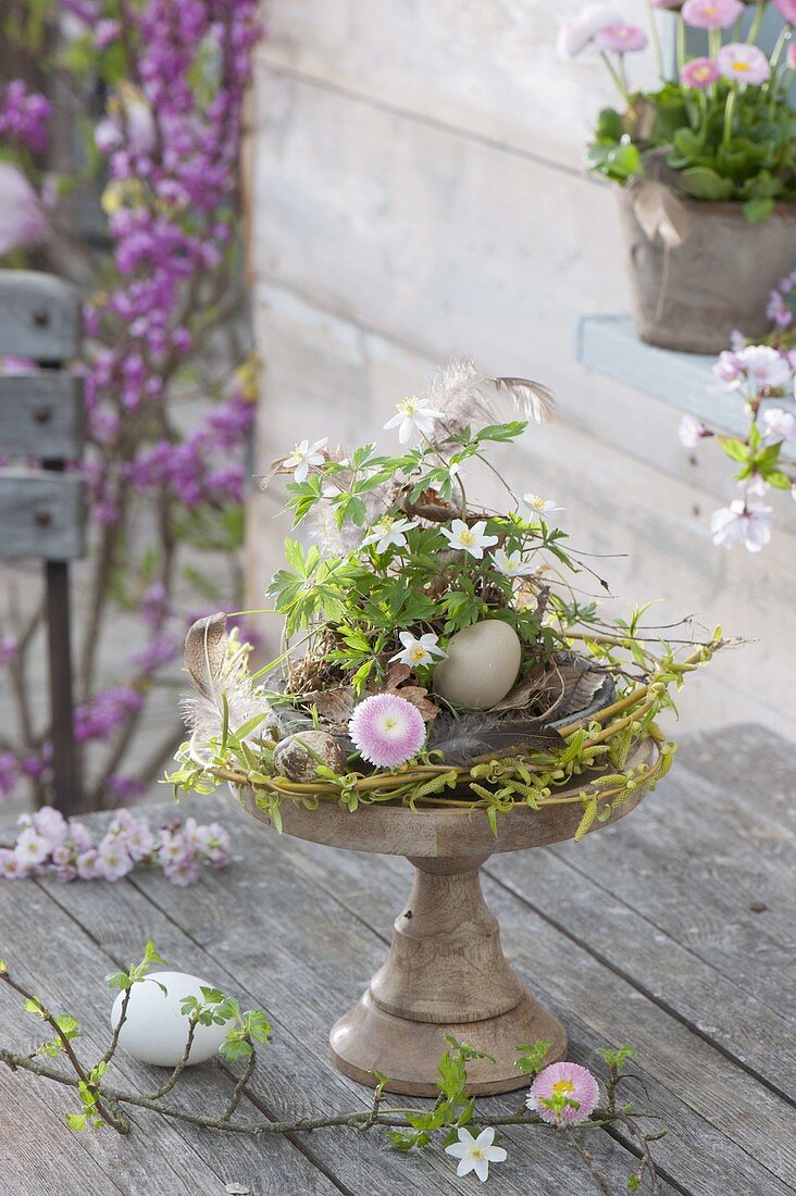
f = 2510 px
Quick check: the white egg at column 165, row 1021 wider than 0.03 metres?
yes

How far into the scene is the white egg at column 165, row 1021, counting from the camera, in m? A rough figure will do.
Somewhere near 1.3 metres.

